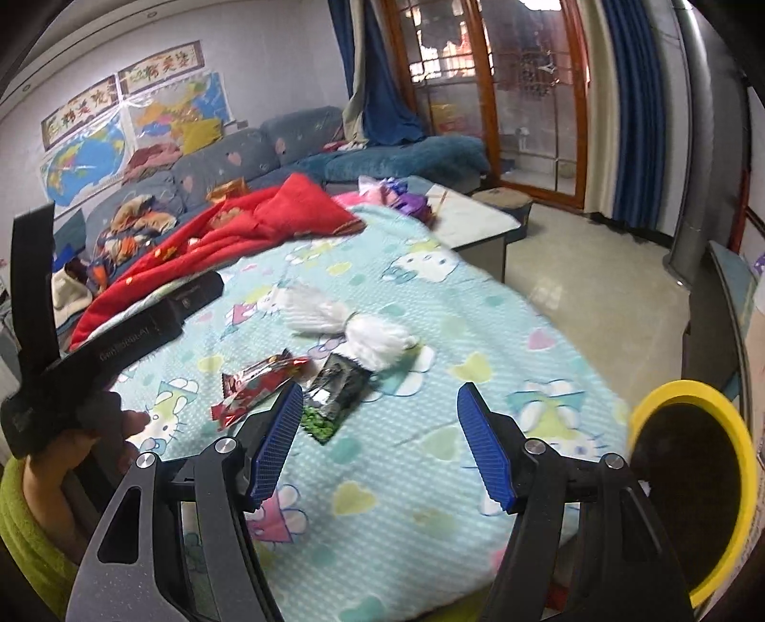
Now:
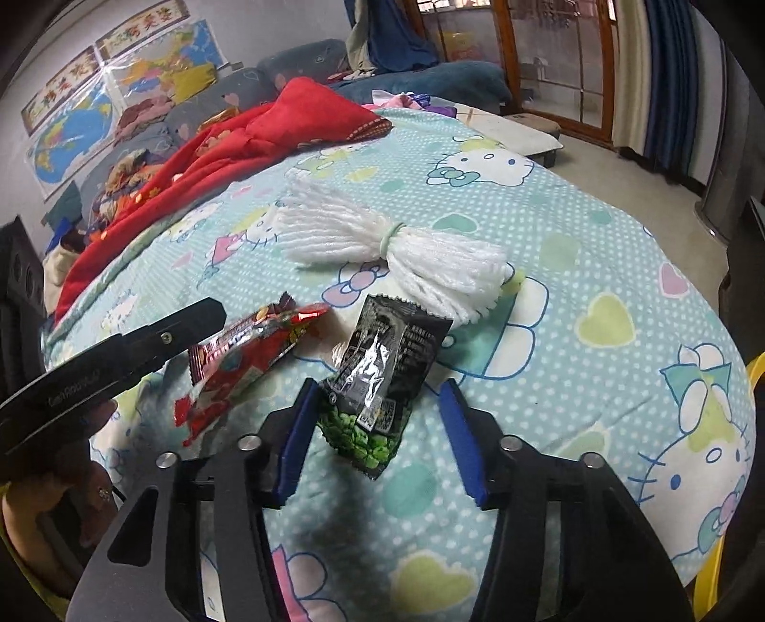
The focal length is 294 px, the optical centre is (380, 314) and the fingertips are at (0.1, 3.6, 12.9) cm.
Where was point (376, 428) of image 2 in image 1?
[327, 416]
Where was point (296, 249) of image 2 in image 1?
[292, 323]
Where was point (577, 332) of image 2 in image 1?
[453, 374]
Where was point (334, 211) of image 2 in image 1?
[316, 302]
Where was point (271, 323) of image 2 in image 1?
[277, 365]
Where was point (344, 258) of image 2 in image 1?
[321, 330]
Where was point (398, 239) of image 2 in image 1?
[351, 322]
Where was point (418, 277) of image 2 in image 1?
[360, 343]
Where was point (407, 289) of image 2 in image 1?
[354, 350]
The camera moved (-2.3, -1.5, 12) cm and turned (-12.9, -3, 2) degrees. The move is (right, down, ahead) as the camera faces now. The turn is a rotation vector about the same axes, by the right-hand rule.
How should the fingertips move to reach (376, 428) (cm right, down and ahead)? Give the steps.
In image 1: (327, 416)
Lens distortion: small
With the camera's turn undone = (327, 416) rotated by (12.9, 3, -2) degrees = (347, 347)
Parallax in y = 347 - 428 = -81 px
Pixels from centre = 347 - 314 = 33 px
Depth = (focal length * move down - pixels from centre * move ahead) / parallax = (294 * (-1.5) - 33 * 12) / (-81) = (-441 - 396) / (-81) = -837 / (-81) = 10.3 cm
Right of the camera: about -0.1 cm
Down from the camera: about 4.2 cm
Offset = (right, down, depth) - fingertips = (-0.1, 4.2, 10.3) - (0.1, 3.6, 12.9) = (-0.2, 0.6, -2.6) cm
Would closing now pinch that exact spot? maybe
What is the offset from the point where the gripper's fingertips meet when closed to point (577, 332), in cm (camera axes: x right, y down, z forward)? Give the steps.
In image 1: (453, 374)
Lens distortion: too large to triangulate
Depth: about 11.9 cm
Right of the camera: about 9.6 cm
Down from the camera: about 0.9 cm
Offset = (right, down, depth) - fingertips = (9.6, 0.9, 11.9) - (0.1, 3.6, 12.9) = (9.5, -2.7, -1.0) cm
Would closing now pinch that exact spot? no
